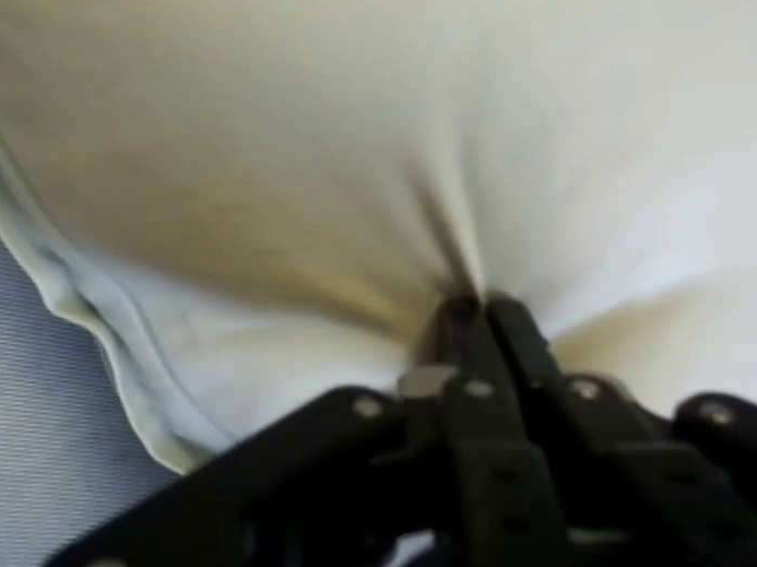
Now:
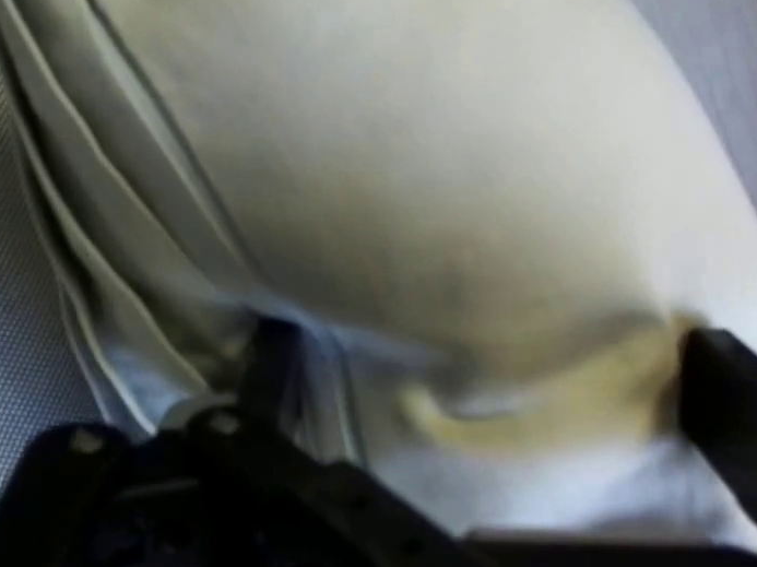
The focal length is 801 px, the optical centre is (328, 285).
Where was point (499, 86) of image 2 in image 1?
out of view
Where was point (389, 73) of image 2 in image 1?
out of view
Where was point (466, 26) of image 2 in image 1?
out of view
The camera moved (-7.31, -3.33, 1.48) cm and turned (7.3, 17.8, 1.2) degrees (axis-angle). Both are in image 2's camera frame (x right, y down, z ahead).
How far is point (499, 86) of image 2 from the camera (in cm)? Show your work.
Same point in image 1: out of view, so can't triangulate
Estimated depth ≈ 15.2 cm
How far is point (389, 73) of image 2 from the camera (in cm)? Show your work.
Same point in image 1: out of view, so can't triangulate
Estimated depth ≈ 14.5 cm
